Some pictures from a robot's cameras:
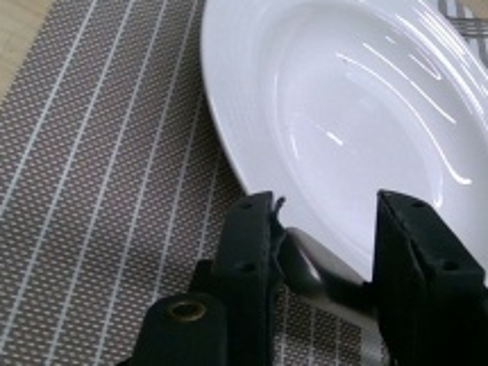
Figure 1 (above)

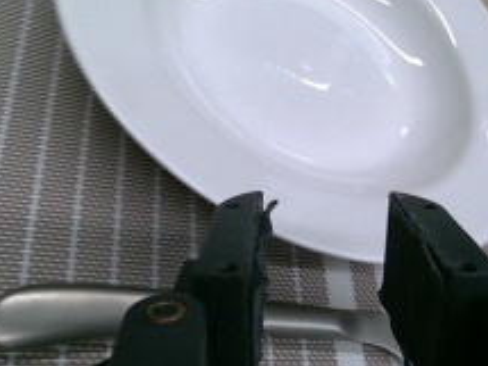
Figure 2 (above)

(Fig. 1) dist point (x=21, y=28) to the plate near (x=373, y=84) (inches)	7
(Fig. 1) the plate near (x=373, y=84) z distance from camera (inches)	11
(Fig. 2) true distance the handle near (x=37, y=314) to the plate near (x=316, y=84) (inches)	6
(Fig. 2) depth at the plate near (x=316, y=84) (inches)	9
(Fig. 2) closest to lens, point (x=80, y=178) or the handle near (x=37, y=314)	handle near (x=37, y=314)
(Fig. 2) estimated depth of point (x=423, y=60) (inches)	10
